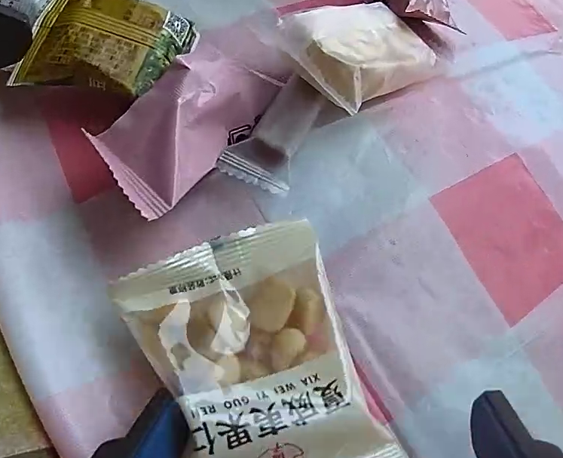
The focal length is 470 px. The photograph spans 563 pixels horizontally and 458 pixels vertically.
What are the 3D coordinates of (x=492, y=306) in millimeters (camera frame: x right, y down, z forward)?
(74, 26, 149)

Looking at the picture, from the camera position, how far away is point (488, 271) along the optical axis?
0.155 m

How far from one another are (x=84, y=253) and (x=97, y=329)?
25 millimetres

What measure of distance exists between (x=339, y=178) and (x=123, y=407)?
10.3 cm

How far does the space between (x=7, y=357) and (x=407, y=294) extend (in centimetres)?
12.8

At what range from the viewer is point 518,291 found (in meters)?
0.153

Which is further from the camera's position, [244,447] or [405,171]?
[405,171]

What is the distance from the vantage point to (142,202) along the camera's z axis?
0.126 m

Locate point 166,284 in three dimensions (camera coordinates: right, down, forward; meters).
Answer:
(-0.030, 0.014, 0.116)

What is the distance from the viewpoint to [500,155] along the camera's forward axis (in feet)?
0.581

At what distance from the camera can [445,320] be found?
0.145 meters

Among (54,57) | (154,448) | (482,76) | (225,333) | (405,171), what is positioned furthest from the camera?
(482,76)

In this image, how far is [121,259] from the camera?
0.141m

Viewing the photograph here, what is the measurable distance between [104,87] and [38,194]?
43 millimetres

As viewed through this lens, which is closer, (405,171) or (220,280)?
(220,280)

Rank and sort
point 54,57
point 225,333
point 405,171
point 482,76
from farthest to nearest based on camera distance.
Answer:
1. point 482,76
2. point 405,171
3. point 54,57
4. point 225,333

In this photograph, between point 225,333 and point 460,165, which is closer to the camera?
point 225,333

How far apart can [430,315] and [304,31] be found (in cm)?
10.5

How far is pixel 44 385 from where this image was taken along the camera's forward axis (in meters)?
0.116

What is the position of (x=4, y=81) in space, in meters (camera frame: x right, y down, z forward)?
(-0.116, -0.063, 0.162)

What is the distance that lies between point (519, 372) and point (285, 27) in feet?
0.475

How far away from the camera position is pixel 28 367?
117mm

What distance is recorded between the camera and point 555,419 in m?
0.134
